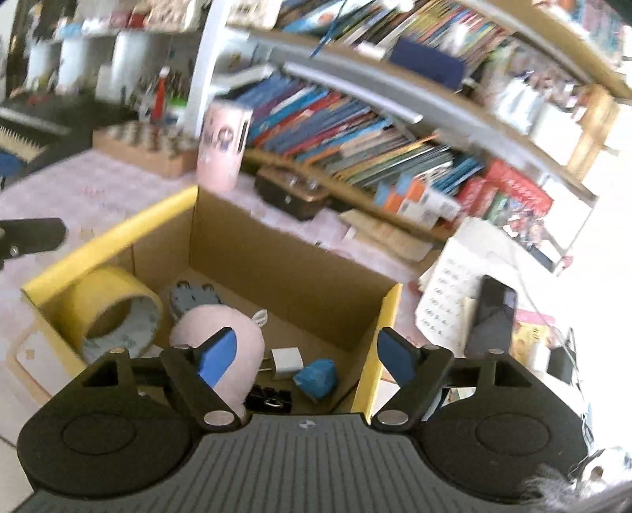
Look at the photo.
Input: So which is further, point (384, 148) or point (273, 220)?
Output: point (384, 148)
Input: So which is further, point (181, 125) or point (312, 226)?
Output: point (181, 125)
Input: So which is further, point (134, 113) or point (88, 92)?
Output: point (88, 92)
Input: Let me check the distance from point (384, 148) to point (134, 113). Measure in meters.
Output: 0.678 m
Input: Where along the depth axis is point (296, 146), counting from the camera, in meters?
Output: 0.663 m
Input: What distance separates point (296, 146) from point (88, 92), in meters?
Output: 0.881 m
